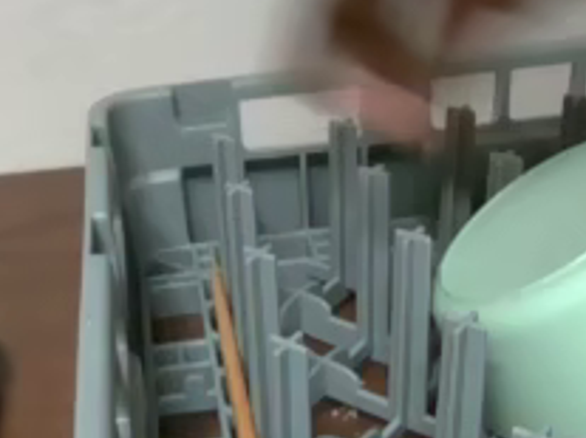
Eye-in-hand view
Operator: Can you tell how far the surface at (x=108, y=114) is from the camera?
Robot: Roughly 17.1 inches from the viewpoint.
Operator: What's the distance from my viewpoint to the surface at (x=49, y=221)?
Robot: Roughly 22.7 inches from the viewpoint.
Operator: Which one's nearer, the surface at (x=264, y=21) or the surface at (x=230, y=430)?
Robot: The surface at (x=230, y=430) is closer.
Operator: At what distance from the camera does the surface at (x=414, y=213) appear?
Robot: It's about 18.9 inches away.
